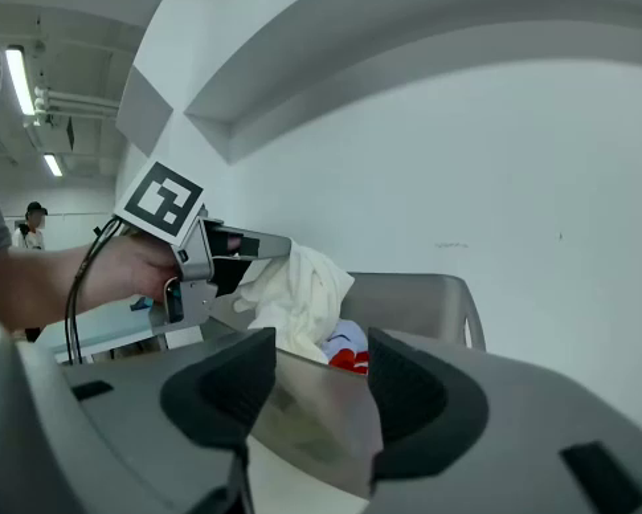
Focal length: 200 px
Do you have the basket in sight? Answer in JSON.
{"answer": true}
